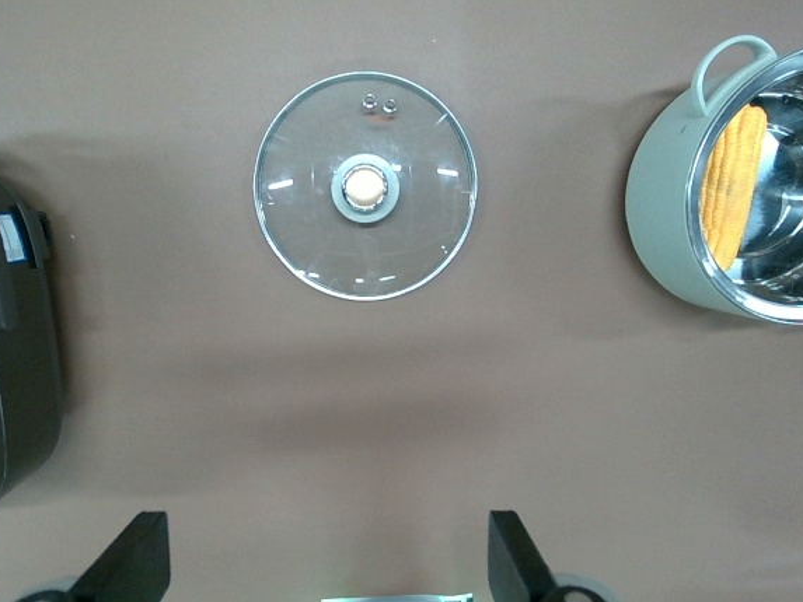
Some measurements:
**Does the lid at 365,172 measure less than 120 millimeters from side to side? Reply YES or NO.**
NO.

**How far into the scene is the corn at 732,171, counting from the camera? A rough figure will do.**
About 506 millimeters.

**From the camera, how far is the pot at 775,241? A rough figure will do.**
About 568 millimeters.

